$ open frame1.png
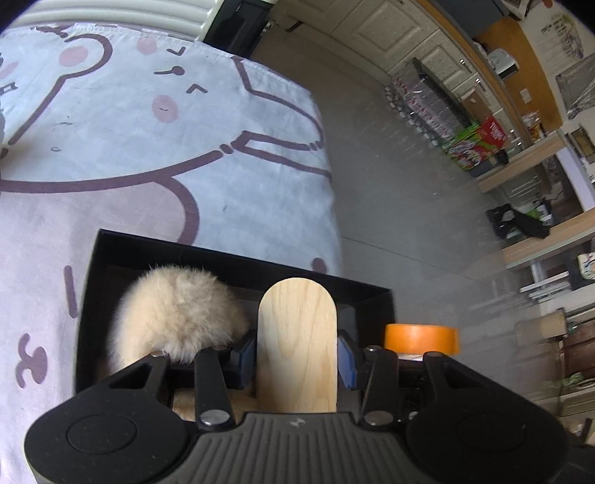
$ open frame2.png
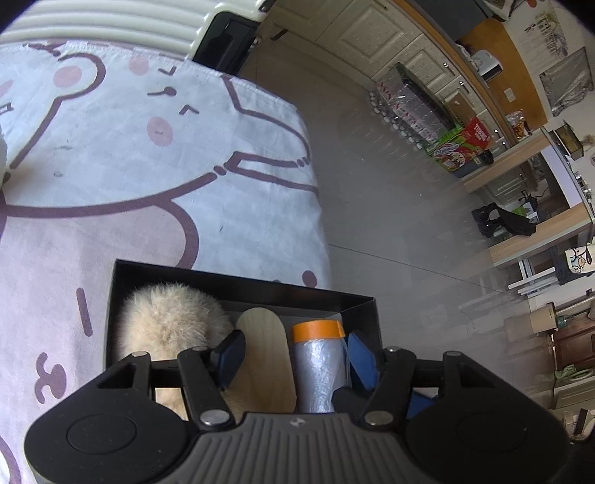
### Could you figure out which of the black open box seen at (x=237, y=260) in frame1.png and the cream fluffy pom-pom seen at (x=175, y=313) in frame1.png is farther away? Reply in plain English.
Depth comparison of the black open box seen at (x=237, y=260) in frame1.png and the cream fluffy pom-pom seen at (x=175, y=313) in frame1.png: the farther is the black open box.

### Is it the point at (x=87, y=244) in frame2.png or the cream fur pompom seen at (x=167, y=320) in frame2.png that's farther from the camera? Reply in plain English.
Between the point at (x=87, y=244) in frame2.png and the cream fur pompom seen at (x=167, y=320) in frame2.png, the object deeper in the scene is the point at (x=87, y=244) in frame2.png.

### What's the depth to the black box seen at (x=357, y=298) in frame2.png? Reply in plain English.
The black box seen at (x=357, y=298) in frame2.png lies at roughly 8.9 in from the camera.

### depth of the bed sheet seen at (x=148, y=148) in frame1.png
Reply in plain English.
The depth at the bed sheet seen at (x=148, y=148) in frame1.png is 8.0 in.

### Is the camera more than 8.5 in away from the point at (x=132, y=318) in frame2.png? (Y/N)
N.

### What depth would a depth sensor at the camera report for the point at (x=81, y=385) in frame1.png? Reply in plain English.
The range from the camera to the point at (x=81, y=385) in frame1.png is 3.3 in.

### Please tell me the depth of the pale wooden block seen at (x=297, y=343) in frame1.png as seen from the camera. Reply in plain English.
The distance between the camera and the pale wooden block seen at (x=297, y=343) in frame1.png comes out to 5.4 in.

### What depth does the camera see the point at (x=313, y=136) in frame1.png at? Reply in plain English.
From the lens, the point at (x=313, y=136) in frame1.png is about 13.1 in away.

